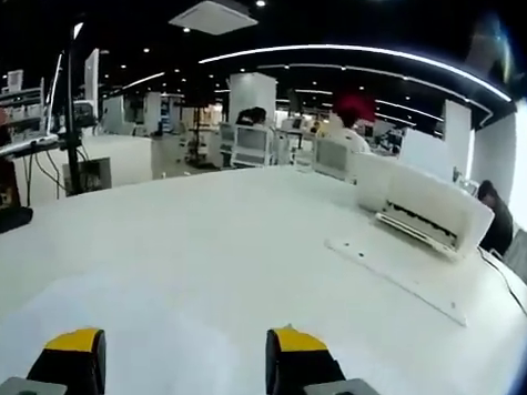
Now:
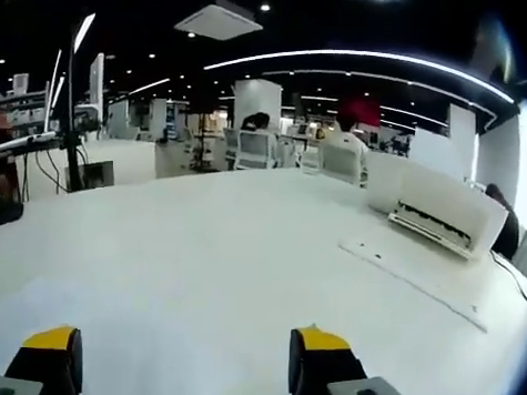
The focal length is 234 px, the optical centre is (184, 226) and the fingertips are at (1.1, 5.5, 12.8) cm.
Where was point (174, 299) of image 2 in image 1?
[183, 295]
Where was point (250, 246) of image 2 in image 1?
[247, 247]
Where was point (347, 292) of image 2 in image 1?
[331, 289]
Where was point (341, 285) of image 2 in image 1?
[326, 283]
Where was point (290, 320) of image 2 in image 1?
[281, 314]
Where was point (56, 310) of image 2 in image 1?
[77, 310]
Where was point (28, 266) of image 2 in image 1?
[42, 270]
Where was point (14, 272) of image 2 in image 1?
[29, 276]
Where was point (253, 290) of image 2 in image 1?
[251, 288]
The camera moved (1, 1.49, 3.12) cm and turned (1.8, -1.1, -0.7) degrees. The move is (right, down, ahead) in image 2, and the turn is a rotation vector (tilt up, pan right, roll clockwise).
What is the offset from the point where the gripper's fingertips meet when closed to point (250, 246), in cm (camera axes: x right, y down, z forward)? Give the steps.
In image 1: (247, 247)
Lens distortion: small
With the camera's turn undone = (247, 247) rotated by (-1.8, 1.1, 0.7) degrees = (252, 255)
Disparity in y = 255 - 246 = 9 px, too small to triangulate
Depth ~ 27.3 cm
Right of the camera ~ 7.8 cm
Down from the camera ~ 2.5 cm
Offset = (right, down, depth) - fingertips = (7.8, 2.5, 27.3) - (1.1, 5.5, 12.8) = (6.7, -3.0, 14.5) cm
Is that point where the fingertips would close? no
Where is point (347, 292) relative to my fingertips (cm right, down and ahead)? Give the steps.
In image 1: (331, 289)
Lens distortion: too large to triangulate
Depth ~ 18.6 cm
Right of the camera ~ 16.3 cm
Down from the camera ~ 6.6 cm
Offset = (right, down, depth) - fingertips = (16.3, 6.6, 18.6) - (1.1, 5.5, 12.8) = (15.2, 1.1, 5.8) cm
Is that point where the fingertips would close? no
